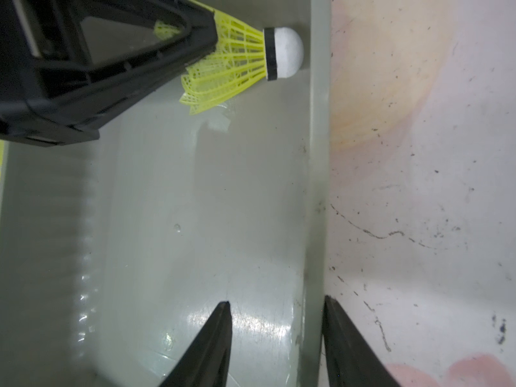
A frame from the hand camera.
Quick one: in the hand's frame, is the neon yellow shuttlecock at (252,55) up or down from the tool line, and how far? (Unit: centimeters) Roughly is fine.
up by 10cm
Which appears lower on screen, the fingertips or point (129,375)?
point (129,375)
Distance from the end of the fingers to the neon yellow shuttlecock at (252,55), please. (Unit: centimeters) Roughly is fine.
13cm
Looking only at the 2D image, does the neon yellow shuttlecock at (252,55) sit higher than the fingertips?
yes
